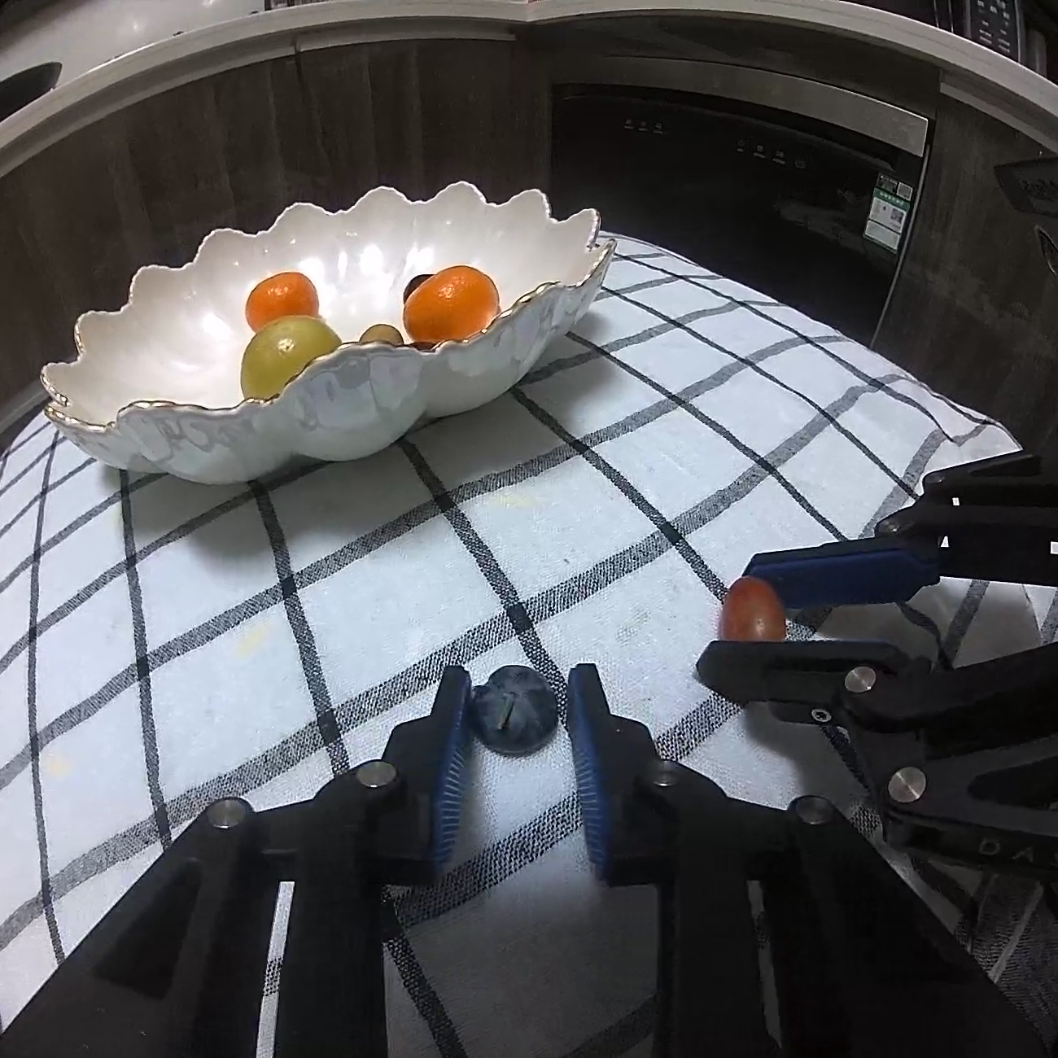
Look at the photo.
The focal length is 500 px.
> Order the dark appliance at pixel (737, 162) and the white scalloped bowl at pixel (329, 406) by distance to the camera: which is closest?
The white scalloped bowl.
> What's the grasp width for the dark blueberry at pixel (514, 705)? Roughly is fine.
Roughly 22 millimetres.
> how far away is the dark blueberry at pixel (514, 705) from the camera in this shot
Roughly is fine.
Roughly 115 millimetres.
